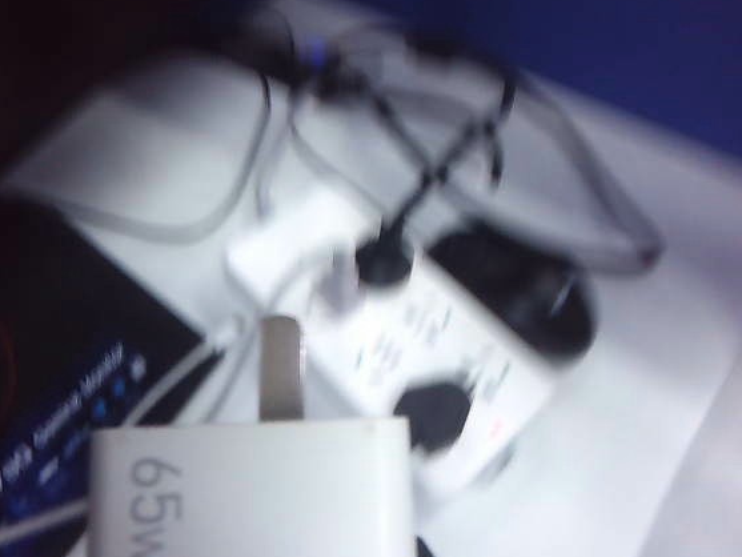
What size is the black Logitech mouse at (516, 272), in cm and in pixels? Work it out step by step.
Physical size: about 9.4 cm
Opposite edges: (468, 229), (592, 340)
Apparent size = sqrt((592 - 468)^2 + (340 - 229)^2) = 166 px
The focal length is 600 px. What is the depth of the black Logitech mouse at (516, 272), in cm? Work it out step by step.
Depth = focal length * physical size / apparent size = 600 * 9.4 / 166 = 34.0 cm
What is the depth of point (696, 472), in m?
0.330
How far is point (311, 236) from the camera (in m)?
0.375
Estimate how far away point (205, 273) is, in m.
0.377
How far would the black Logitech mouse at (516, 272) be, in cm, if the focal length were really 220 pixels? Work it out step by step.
Depth = focal length * physical size / apparent size = 220 * 9.4 / 166 = 12.5 cm
